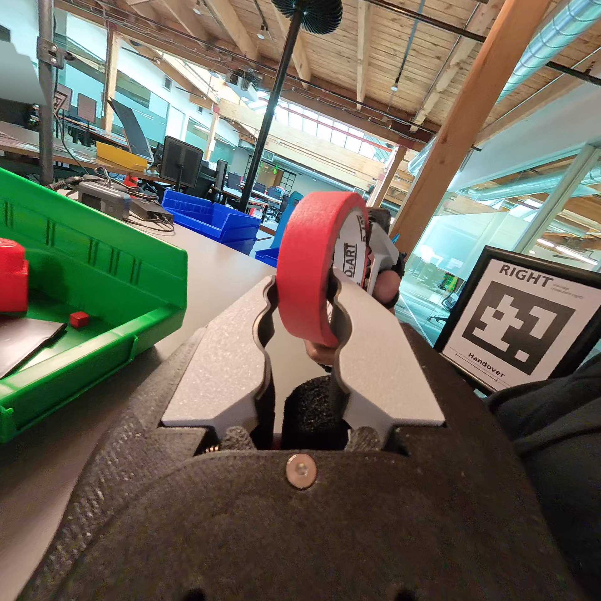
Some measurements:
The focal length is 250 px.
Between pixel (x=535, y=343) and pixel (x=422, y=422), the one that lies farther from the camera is pixel (x=535, y=343).
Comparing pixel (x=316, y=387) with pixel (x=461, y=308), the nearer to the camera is pixel (x=316, y=387).
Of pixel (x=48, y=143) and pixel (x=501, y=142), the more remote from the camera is pixel (x=501, y=142).
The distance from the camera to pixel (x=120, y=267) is 0.24 meters.
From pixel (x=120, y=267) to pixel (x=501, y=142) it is 5.10 meters.
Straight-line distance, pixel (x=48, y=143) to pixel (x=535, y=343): 1.11 meters.
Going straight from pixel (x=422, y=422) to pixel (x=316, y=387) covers 0.16 meters.
